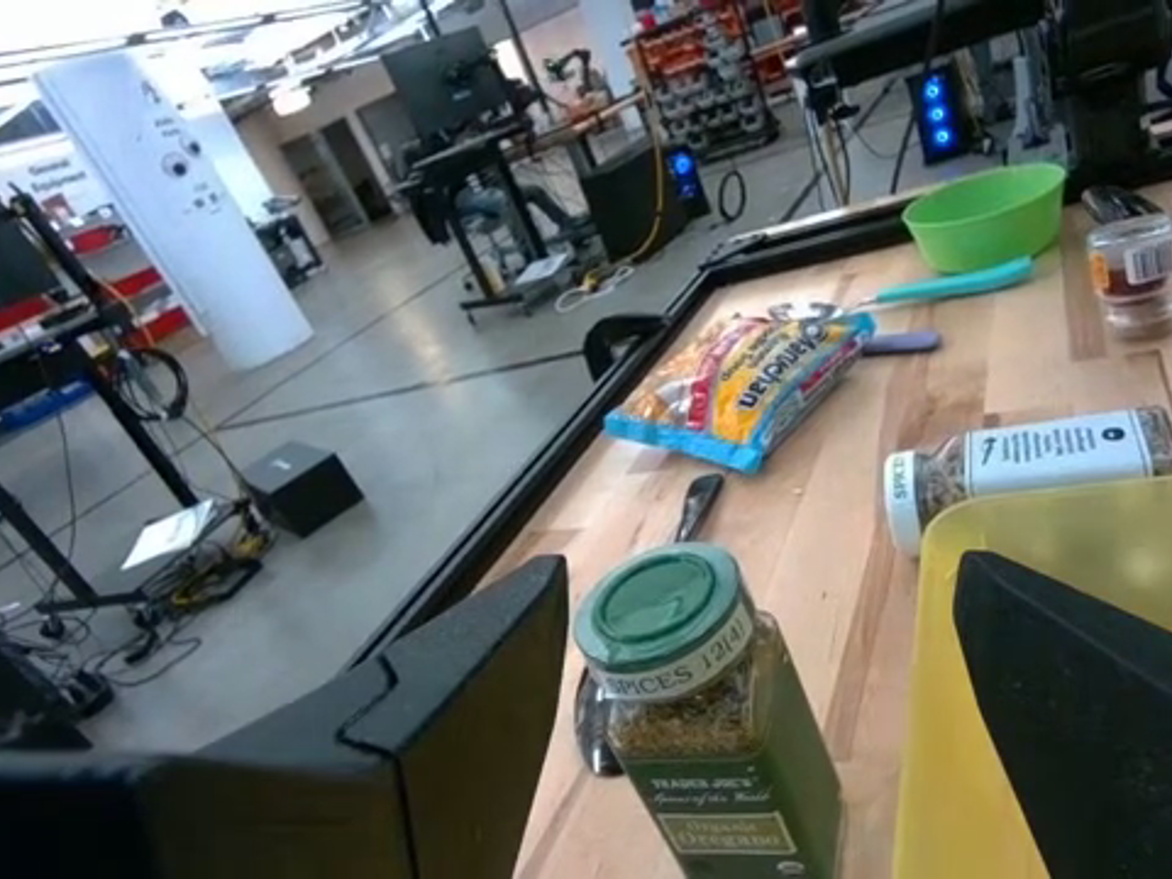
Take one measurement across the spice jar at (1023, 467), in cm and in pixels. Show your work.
Physical size ≈ 11.0 cm
Edges: (886, 510), (1170, 422)
Apparent size = sqrt((1170 - 886)^2 + (510 - 422)^2) = 297 px
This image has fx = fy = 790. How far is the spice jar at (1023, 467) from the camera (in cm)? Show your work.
Distance from the camera = focal length * physical size / apparent size = 790 * 11.0 / 297 = 29.3 cm
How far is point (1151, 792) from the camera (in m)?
0.068
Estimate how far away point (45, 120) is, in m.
4.582
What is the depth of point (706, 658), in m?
0.195
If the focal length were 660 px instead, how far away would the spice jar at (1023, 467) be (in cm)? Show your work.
Distance from the camera = focal length * physical size / apparent size = 660 * 11.0 / 297 = 24.4 cm
